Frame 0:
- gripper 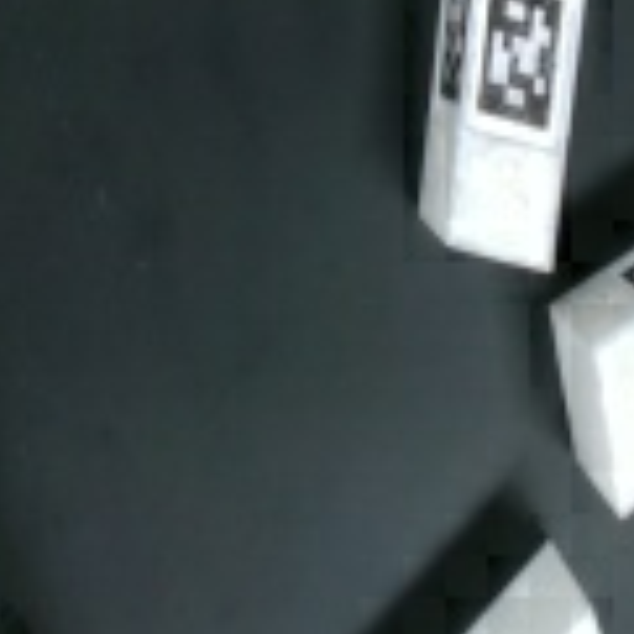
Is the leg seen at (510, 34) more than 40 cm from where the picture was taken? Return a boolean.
false
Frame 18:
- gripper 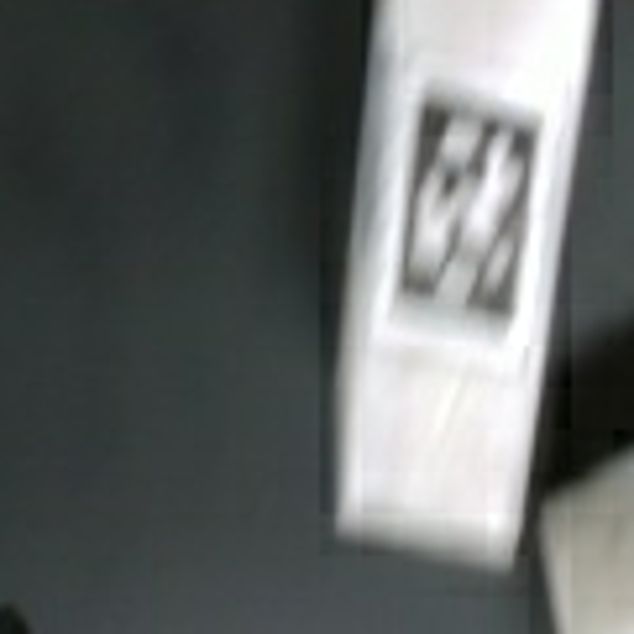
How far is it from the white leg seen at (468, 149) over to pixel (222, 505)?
7.2 cm
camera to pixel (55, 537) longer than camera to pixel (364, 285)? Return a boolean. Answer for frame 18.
true
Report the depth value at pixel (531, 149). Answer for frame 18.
13.0 cm
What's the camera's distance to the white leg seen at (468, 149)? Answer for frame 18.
13.1 cm
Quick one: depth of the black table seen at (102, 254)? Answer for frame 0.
23.8 cm
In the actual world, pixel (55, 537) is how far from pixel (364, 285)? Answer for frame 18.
7.8 cm
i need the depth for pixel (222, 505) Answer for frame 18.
17.4 cm
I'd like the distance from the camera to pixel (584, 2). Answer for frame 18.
12.6 cm
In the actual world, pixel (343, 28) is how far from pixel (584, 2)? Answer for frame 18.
4.7 cm
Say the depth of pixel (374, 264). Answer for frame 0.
24.9 cm
